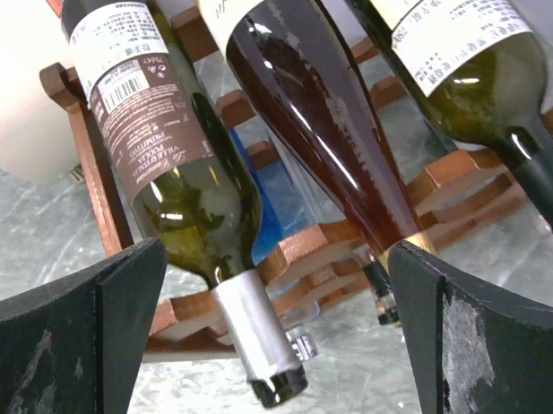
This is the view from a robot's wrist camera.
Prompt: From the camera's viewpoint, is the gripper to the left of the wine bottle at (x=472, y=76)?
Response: yes

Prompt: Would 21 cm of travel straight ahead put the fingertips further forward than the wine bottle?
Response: yes

